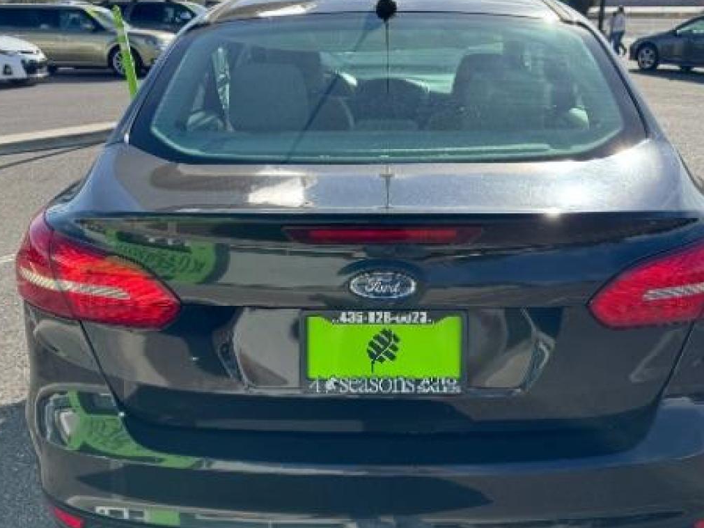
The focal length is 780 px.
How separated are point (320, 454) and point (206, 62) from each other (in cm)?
150

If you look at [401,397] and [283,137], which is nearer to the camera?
[401,397]

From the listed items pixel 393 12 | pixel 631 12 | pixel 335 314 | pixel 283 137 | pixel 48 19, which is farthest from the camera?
pixel 631 12

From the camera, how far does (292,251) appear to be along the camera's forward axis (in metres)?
1.69

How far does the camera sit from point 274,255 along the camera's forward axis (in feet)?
5.56

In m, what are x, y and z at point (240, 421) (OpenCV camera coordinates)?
(-0.26, 0.36, 1.81)

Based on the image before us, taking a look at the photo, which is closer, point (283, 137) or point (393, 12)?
point (283, 137)

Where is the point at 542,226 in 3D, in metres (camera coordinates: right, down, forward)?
(0.41, -0.08, 1.67)

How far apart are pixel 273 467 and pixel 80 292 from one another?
1.97ft

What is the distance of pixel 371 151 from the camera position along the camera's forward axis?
208 cm

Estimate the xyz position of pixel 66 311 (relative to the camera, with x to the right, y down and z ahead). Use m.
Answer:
(-0.67, 0.11, 1.87)

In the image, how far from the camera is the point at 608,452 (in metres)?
1.76

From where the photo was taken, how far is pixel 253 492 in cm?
179

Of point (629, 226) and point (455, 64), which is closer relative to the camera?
point (629, 226)

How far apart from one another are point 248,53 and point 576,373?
5.26 feet

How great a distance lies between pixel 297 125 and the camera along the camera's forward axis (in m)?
2.32

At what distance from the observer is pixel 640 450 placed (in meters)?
1.76

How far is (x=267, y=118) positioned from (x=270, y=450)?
1.05m

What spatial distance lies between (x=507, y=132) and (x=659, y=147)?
16.3 inches

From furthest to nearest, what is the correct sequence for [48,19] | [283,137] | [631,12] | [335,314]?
[631,12]
[48,19]
[283,137]
[335,314]

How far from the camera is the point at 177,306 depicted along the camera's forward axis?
5.78 ft

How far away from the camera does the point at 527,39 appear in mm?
2692

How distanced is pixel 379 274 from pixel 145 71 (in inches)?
692
